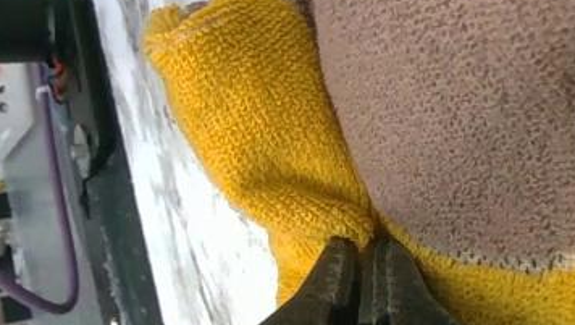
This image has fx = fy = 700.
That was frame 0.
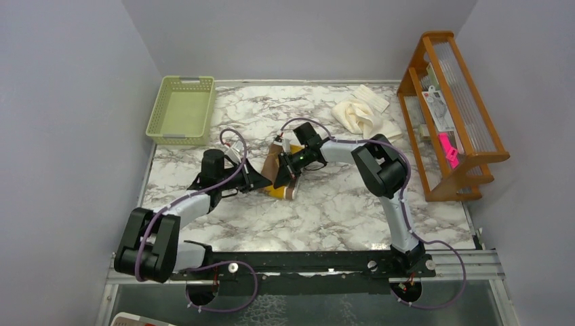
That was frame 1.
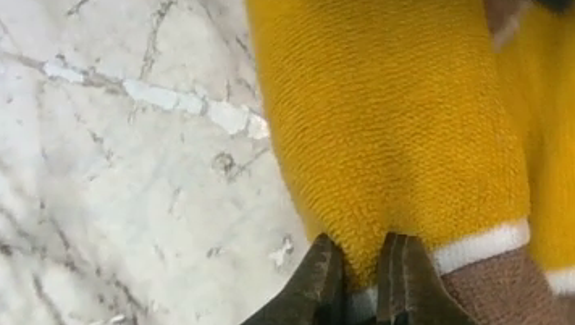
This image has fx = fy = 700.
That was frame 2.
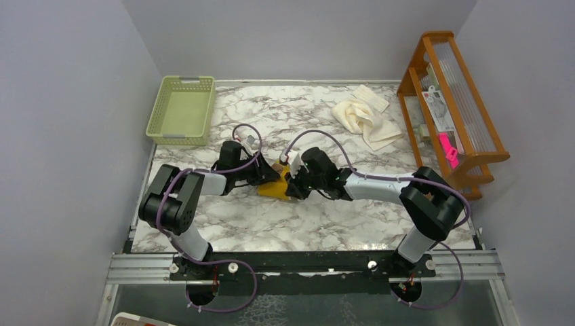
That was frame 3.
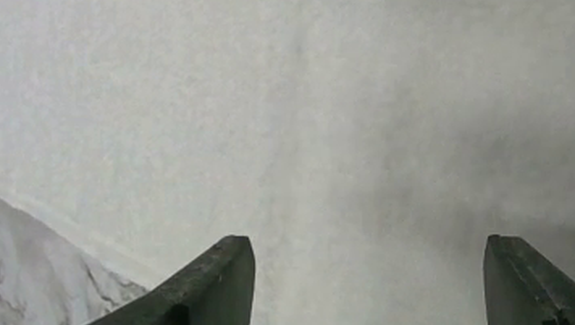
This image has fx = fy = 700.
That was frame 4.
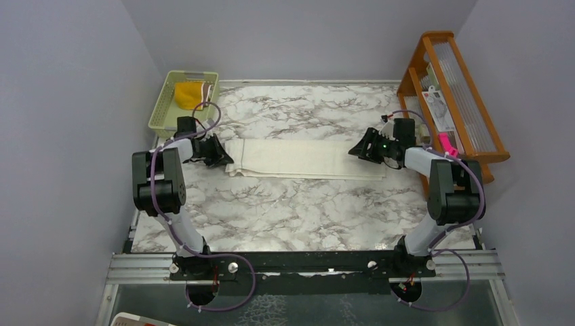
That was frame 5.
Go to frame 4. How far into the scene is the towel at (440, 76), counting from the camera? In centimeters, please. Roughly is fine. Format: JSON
{"answer_cm": 17}
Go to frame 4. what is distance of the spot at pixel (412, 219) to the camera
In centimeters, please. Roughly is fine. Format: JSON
{"answer_cm": 19}
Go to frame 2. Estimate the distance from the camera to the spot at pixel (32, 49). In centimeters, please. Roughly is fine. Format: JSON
{"answer_cm": 23}
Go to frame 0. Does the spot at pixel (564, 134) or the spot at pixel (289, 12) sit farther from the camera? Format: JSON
{"answer": "spot at pixel (289, 12)"}
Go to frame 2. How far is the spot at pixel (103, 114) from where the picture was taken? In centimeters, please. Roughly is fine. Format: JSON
{"answer_cm": 22}
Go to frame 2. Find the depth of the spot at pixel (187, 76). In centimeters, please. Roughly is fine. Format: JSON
{"answer_cm": 21}
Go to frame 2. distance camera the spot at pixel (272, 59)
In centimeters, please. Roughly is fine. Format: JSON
{"answer_cm": 16}
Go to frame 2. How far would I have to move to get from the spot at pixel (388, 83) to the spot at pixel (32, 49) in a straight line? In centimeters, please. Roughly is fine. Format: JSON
{"answer_cm": 13}
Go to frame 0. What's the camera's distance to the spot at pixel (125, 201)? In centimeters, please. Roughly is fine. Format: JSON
{"answer_cm": 38}
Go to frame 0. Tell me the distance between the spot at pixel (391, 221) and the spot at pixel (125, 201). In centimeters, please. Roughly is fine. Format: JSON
{"answer_cm": 27}
